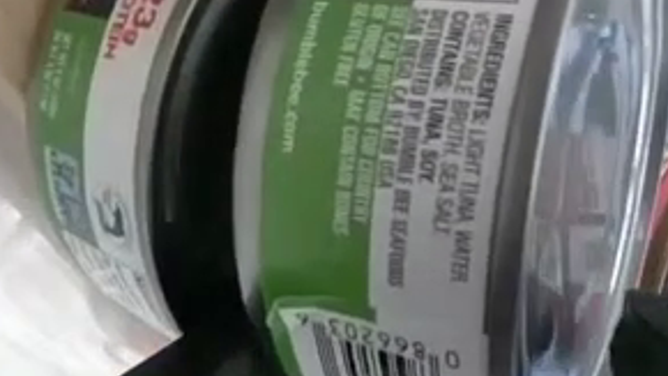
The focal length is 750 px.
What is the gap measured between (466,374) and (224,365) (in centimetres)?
2.6

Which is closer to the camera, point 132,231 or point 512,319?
point 512,319

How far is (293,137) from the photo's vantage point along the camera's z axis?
3.25 inches

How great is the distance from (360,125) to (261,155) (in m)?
0.013

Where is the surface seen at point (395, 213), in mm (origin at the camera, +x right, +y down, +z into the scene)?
(6, 3, 77)

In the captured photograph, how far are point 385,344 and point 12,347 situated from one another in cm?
13.0

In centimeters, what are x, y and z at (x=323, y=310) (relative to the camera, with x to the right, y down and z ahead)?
(-0.1, 1.4, 8.4)

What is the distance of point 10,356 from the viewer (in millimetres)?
180

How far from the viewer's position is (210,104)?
97 mm

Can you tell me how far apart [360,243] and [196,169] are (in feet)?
0.095

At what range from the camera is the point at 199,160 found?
9.8 centimetres

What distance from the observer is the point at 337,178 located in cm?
8.0

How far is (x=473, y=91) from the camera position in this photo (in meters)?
0.074

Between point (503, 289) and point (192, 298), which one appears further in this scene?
point (192, 298)

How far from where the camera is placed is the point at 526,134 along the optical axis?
0.071 metres

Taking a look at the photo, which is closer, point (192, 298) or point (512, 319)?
point (512, 319)

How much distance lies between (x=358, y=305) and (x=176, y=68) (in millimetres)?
38

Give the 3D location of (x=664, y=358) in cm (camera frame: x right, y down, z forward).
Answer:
(3.9, 2.0, 8.5)

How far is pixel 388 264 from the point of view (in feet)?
0.256

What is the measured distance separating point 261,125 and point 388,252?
0.068 ft

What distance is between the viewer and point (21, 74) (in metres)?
0.111
